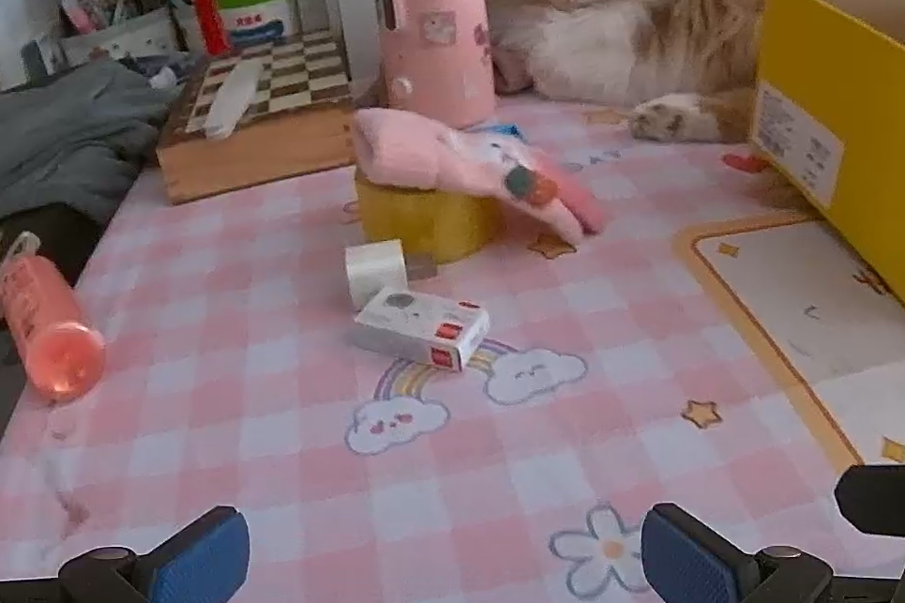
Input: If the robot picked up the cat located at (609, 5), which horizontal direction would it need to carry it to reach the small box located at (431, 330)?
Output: left
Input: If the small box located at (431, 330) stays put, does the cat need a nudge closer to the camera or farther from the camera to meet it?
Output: closer
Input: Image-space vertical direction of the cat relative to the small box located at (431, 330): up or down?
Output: up
